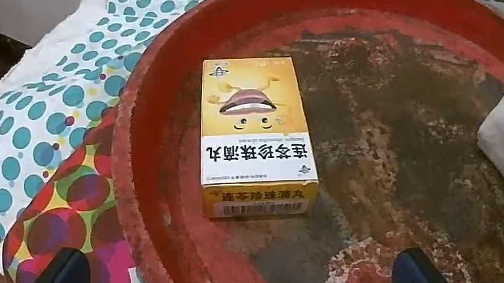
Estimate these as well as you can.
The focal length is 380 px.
[request] Confirm or deny: the yellow box is wider than 2.2 cm.
[reply] yes
